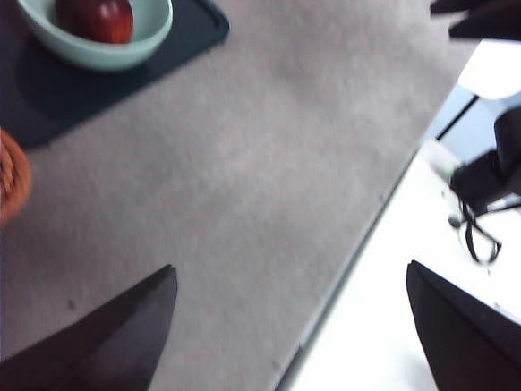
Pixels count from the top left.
**Question:** Splitting the image down the middle, would the right piece hold less or more of the apple than the left piece? Answer in JSON.
**Answer:** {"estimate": "less"}

**Question:** Rotate the picture 90 degrees clockwise: which edge, bottom or top, is the apple now closer to? Answer in JSON.
**Answer:** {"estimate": "top"}

